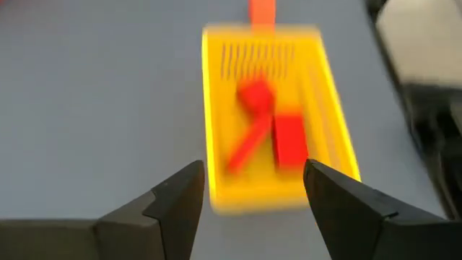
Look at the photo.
Is the crimson red cubic block at column 289, row 138 within reach for the gripper fingertips if they can only go 30 cm in a straight line? Answer yes or no. Yes.
In the photo, which way is away from the yellow tray at column 281, row 53 for the gripper, vertically speaking? down
Hey, if I nudge the gripper 10 cm forward, are the fingertips going to end up short of the yellow tray at column 281, row 53? Answer yes or no. Yes.
is the robot's hand on the left or right of the yellow tray at column 281, row 53 in this shot? left
